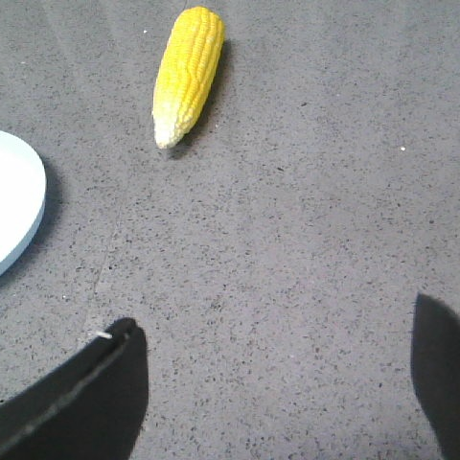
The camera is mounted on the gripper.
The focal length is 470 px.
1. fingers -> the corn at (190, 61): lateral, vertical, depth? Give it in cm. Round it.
left by 8 cm, up by 5 cm, forward by 35 cm
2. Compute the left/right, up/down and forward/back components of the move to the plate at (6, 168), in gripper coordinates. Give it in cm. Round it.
left by 22 cm, down by 3 cm, forward by 28 cm
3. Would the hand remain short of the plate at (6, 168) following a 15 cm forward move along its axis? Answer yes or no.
yes
